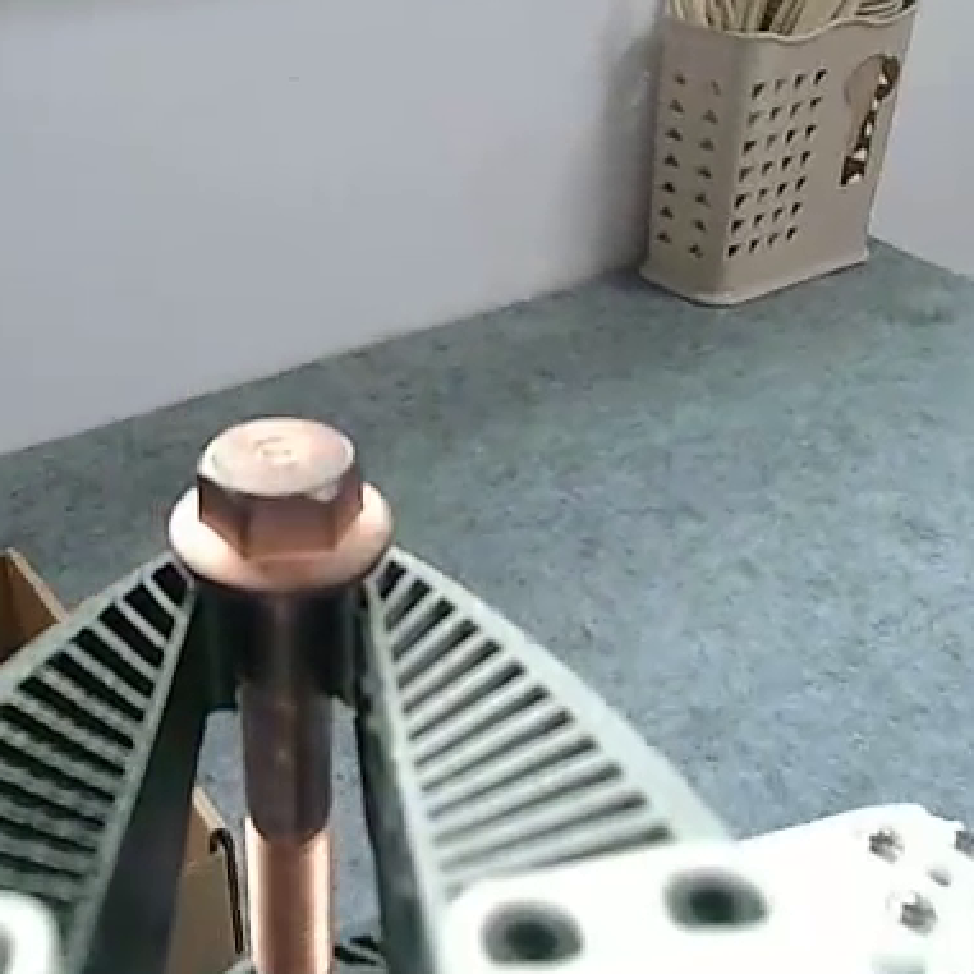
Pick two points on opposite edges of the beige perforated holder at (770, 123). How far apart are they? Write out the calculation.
Physical size ≈ 14.9 cm
Opposite edges: (766, 292), (787, 40)
Size in the image = sqrt((787 - 766)^2 + (292 - 40)^2) = 253 px
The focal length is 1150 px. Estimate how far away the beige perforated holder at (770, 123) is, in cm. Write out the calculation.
Distance from the camera = focal length * physical size / size in the image = 1150 * 14.9 / 253 = 67.7 cm
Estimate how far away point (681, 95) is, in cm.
65.4
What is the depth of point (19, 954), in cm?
7.1
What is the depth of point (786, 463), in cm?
53.1
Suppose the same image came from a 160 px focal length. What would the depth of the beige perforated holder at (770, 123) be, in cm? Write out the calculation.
Distance from the camera = focal length * physical size / size in the image = 160 * 14.9 / 253 = 9.4 cm
